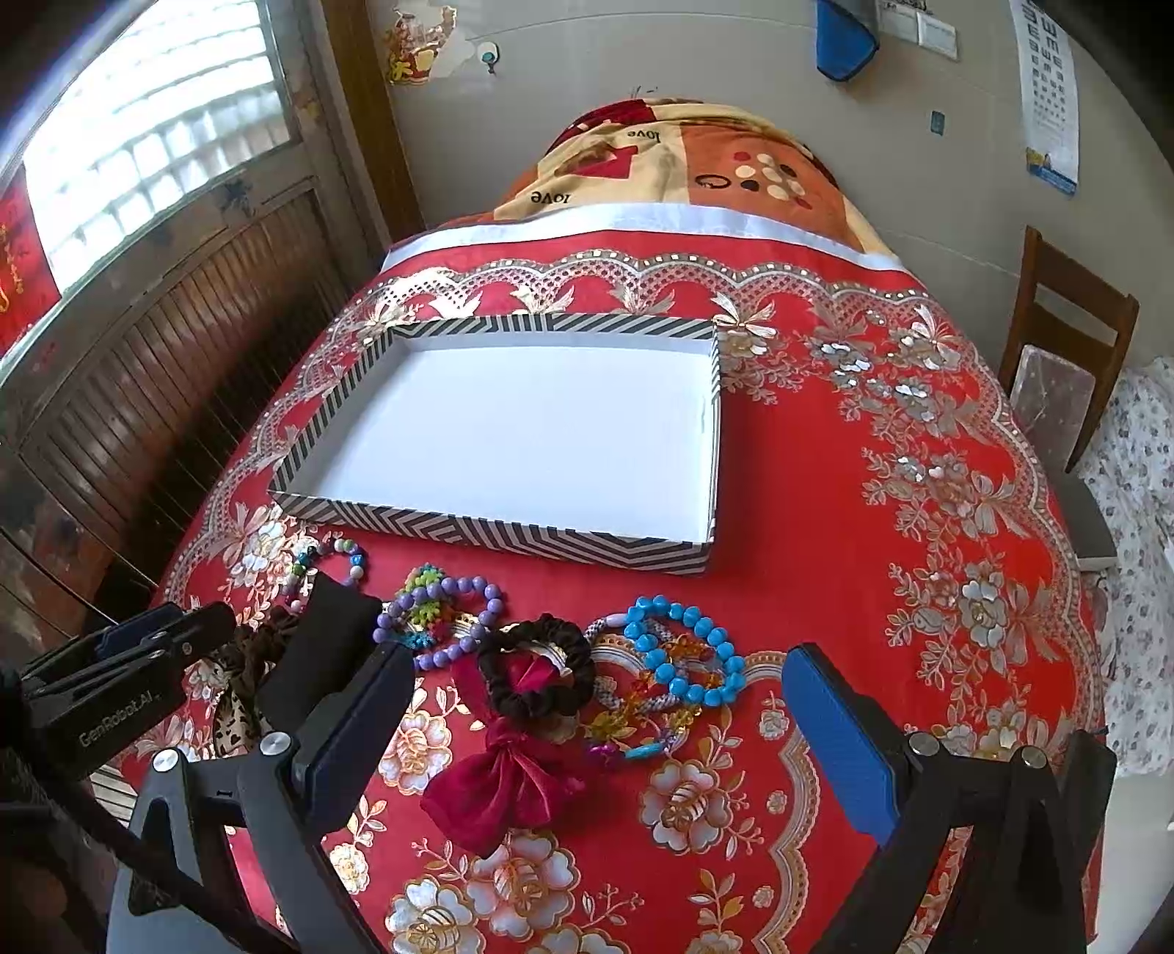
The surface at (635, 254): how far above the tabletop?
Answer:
Its height is 40 mm.
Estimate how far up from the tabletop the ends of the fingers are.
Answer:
The tips are 111 mm up.
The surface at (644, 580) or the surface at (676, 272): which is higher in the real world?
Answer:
It's the surface at (676, 272).
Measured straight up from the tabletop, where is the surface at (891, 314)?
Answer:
It's 16 mm up.
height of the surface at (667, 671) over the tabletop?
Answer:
Its height is 22 mm.
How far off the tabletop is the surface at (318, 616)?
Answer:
It's 33 mm up.
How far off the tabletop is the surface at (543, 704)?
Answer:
Its height is 30 mm.
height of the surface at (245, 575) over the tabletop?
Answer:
It's 0 mm up.
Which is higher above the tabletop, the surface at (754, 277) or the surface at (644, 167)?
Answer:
The surface at (644, 167) is higher.
